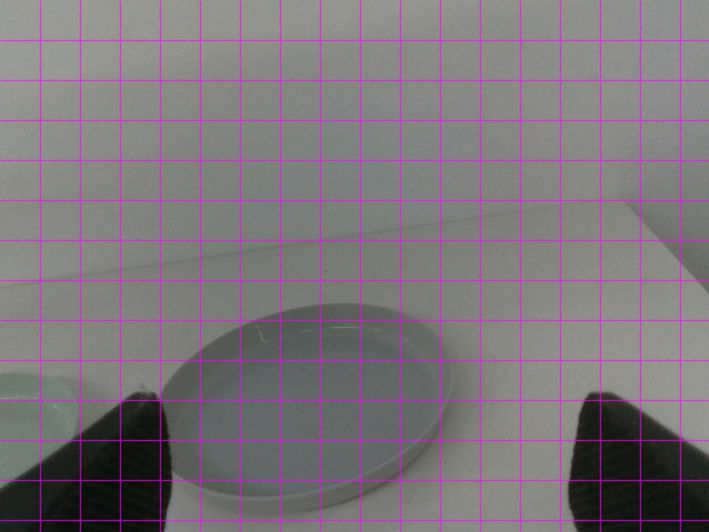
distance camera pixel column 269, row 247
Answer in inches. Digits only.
25.9
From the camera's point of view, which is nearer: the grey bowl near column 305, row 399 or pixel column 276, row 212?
grey bowl near column 305, row 399
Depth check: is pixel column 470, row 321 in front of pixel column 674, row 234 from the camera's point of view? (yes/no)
Yes.
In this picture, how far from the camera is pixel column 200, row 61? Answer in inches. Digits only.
22.7
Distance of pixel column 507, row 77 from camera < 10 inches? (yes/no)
No.
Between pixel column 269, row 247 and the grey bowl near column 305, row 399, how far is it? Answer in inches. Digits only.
10.3
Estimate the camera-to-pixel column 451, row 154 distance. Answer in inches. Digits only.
24.2
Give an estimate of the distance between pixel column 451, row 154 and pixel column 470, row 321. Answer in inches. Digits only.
7.6
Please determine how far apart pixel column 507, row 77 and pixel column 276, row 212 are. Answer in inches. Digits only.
9.5
